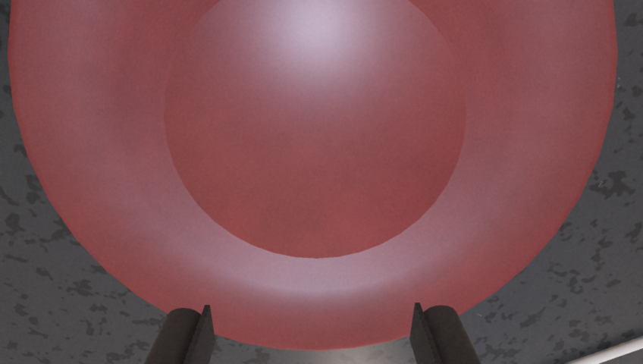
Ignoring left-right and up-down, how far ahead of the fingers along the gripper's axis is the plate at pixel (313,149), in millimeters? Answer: I'd say 89 mm.
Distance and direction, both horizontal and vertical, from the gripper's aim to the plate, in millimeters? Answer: 1 mm right and 27 mm up to line up with the plate.
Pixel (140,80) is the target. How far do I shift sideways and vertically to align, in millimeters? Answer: Needs 78 mm left and 63 mm up to point at pixel (140,80).
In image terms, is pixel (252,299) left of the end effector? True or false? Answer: True.
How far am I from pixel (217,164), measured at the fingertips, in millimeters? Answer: I'd put it at 104 mm.
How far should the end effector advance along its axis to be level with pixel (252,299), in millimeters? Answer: It's 82 mm.
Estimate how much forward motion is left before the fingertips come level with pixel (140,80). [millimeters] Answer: About 85 mm, forward only.
